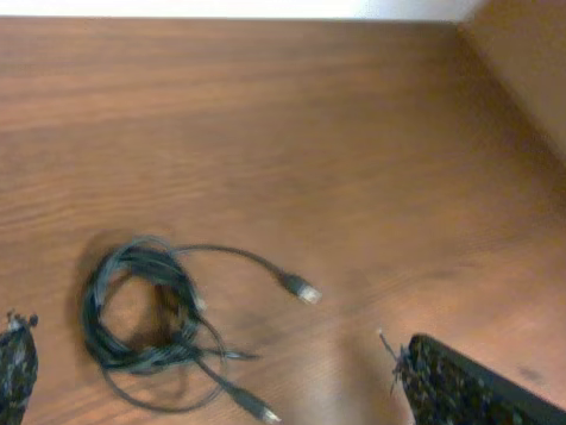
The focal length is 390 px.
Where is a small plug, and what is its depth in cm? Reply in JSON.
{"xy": [294, 283], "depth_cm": 37.0}
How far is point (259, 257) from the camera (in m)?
0.374
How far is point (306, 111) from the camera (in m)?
0.491
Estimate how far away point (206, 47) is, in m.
0.482
